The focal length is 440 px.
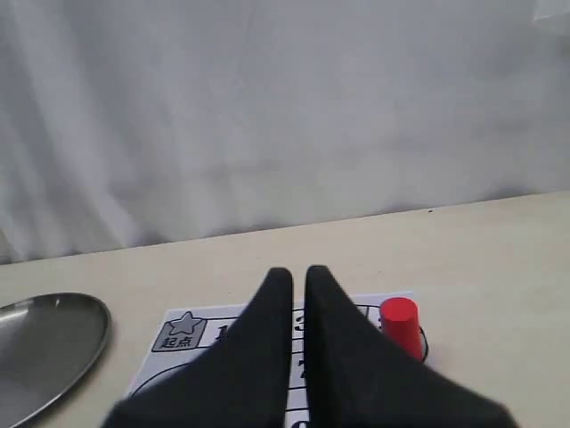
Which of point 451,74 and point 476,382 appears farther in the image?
point 451,74

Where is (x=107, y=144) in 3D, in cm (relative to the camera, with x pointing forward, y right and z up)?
(67.9, -27.1, 8.0)

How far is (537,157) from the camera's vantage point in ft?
2.13

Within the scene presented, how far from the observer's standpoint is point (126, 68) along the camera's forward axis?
0.63 metres

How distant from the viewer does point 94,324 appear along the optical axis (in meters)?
0.54

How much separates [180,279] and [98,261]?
18.8 centimetres

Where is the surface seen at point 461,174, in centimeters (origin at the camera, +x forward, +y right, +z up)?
(66.7, 27.0, 3.3)

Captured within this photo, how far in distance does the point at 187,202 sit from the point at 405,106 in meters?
0.37

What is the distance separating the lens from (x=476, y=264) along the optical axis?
1.726ft

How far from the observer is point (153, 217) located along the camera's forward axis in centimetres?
73.0

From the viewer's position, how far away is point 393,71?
61.1 centimetres

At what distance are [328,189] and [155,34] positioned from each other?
33.5cm

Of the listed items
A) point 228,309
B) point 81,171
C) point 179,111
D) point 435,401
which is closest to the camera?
point 435,401

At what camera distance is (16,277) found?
2.362 ft

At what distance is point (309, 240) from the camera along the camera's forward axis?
65.7cm

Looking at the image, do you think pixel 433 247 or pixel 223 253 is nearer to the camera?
pixel 433 247

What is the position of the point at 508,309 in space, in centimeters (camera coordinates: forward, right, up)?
(44.3, 22.5, -11.3)

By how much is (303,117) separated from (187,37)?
0.19m

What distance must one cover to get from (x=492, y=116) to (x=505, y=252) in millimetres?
205

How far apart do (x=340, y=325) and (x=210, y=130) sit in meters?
0.60

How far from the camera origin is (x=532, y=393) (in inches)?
13.80

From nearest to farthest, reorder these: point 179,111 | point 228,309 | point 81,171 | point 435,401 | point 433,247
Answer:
point 435,401, point 228,309, point 433,247, point 179,111, point 81,171
